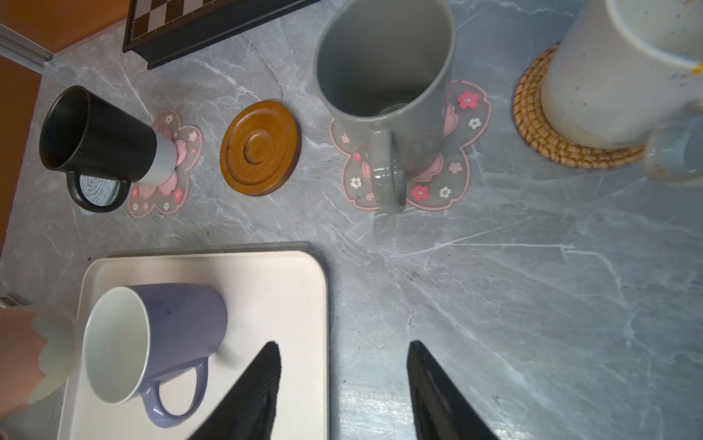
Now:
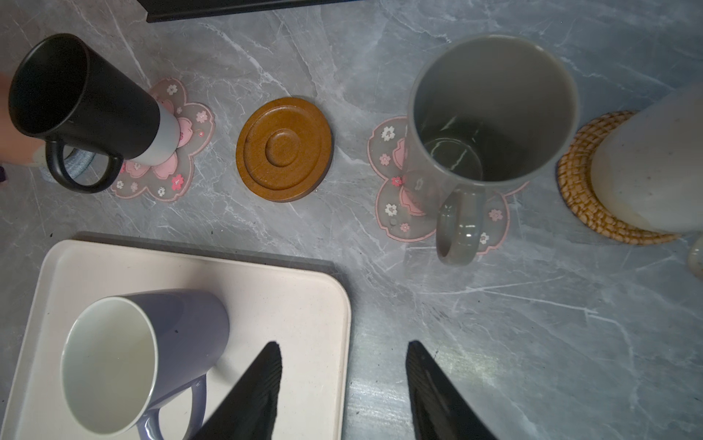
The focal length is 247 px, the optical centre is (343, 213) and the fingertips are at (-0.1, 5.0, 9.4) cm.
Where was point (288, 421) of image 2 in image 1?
[282, 396]
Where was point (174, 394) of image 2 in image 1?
[175, 370]
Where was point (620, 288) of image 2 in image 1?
[596, 217]
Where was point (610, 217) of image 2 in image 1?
[573, 146]
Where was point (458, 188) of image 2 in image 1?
[369, 131]
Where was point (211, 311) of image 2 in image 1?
[210, 301]
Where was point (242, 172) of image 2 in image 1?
[226, 175]
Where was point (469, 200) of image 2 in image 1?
[377, 138]
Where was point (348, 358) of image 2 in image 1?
[330, 329]
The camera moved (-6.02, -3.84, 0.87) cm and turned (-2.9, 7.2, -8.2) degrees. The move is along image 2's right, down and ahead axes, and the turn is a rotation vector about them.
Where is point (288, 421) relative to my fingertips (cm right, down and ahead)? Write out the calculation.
Same point in image 1: (282, 396)
Lens distortion: small
Without the rotation = (282, 396) rotated by (2.9, -7.2, 8.2) degrees = (225, 372)
Parallax in x = 225 - 288 = -63 px
Pixels from centre = 225 - 343 = -118 px
Depth = (focal length * move right - pixels from centre * move ahead) / parallax = (247 * (-6.02) - (-118) * 0.87) / (-63) = (-1486.94 - (-102.66)) / (-63) = -1384.28 / (-63) = 22.0 cm
Right of the camera ~ -4.9 cm
Down from the camera ~ 17.4 cm
Offset = (right, down, depth) - fingertips = (-4.9, 17.4, 22.0) - (-0.1, 5.0, 9.4) = (-4.8, 12.4, 12.6) cm
If I closed now, would that point be between the fingertips? no
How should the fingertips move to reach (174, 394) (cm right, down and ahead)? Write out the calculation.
Same point in image 1: (175, 370)
Lens distortion: small
Without the rotation = (175, 370) rotated by (2.9, -7.2, 8.2) degrees = (109, 339)
Parallax in x = 109 - 174 = -65 px
Pixels from centre = 109 - 343 = -234 px
Depth = (focal length * move right - pixels from centre * move ahead) / parallax = (247 * (-6.02) - (-234) * 0.87) / (-65) = (-1486.94 - (-203.58)) / (-65) = -1283.36 / (-65) = 19.7 cm
Right of the camera ~ -13.5 cm
Down from the camera ~ 13.5 cm
Offset = (right, down, depth) - fingertips = (-13.5, 13.5, 19.7) - (-0.1, 5.0, 9.4) = (-13.4, 8.5, 10.3) cm
If I closed now, would that point be between the fingertips? no
